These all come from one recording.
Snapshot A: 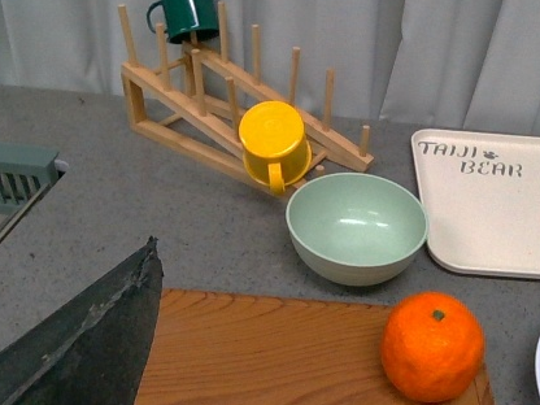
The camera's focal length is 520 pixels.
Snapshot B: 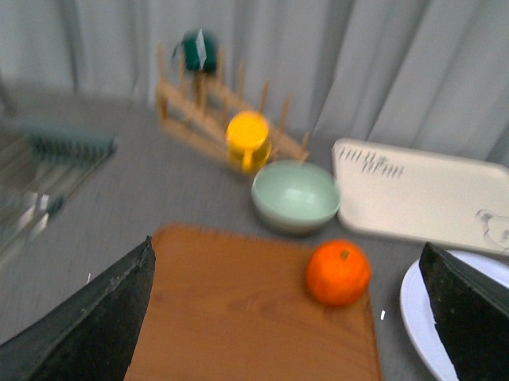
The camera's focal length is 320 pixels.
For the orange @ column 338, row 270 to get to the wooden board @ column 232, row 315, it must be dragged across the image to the left.
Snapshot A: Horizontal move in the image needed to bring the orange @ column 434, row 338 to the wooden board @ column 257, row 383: left.
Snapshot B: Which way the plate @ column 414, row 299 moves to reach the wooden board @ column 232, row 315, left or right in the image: left.
